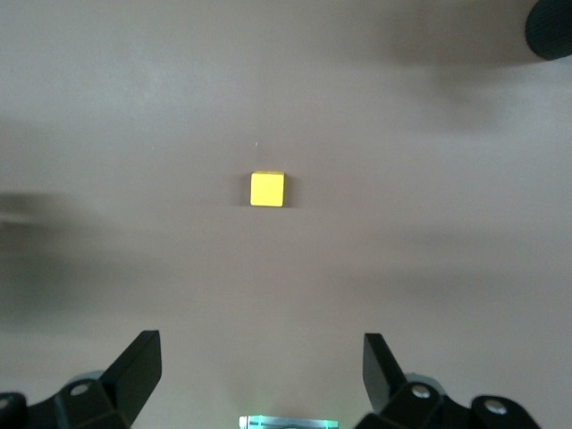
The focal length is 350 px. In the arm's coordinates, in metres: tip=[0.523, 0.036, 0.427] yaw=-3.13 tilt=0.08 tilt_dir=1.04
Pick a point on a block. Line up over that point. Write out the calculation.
Block: at (267, 189)
Spot straight below the gripper: (289, 204)
Gap right in the image ≈ -0.033 m
Gap up in the image ≈ 0.031 m
Image right, in the arm's axes = (cos(yaw), sin(yaw)) = (cos(-3.13), sin(-3.13)) = (-1.000, -0.012)
Image up, in the arm's axes = (-sin(yaw), cos(yaw)) = (0.012, -1.000)
Move = gap right * image right + gap up * image up = -0.033 * (-1.000, -0.012) + 0.031 * (0.012, -1.000) = (0.033, -0.031) m
Target = tip + move = (0.523, 0.036) + (0.033, -0.031) = (0.556, 0.005) m
Distance to move = sqrt(0.033^2 + (-0.031)^2) = 0.045 m
Lined up to begin with (within 0.02 m)? 0.045 >= 0.02, so no
